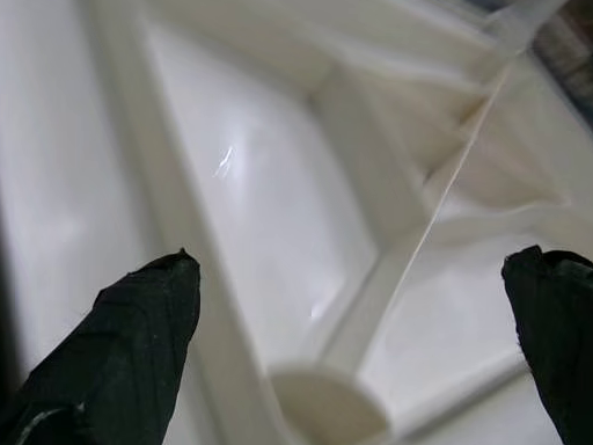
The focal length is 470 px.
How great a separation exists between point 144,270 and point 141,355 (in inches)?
0.94

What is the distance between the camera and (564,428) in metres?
0.08

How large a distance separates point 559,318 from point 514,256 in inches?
0.82

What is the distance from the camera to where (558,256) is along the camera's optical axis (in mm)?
87

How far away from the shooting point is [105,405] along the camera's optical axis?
0.06 metres

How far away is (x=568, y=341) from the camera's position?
0.08 meters

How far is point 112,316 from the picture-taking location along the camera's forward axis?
72 millimetres

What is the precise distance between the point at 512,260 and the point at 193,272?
2.70 inches

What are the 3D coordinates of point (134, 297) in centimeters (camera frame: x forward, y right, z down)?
(7.7, -2.6, 1.2)

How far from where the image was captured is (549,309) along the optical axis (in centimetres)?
8.4

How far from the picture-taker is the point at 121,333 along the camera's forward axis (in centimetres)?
6.8

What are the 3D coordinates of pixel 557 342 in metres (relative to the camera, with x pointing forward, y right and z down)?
(0.082, 0.047, 0.021)

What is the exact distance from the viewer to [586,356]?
0.07 metres

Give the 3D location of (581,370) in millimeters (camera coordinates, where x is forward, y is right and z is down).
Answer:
(74, 47, 24)

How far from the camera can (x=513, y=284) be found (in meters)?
0.10
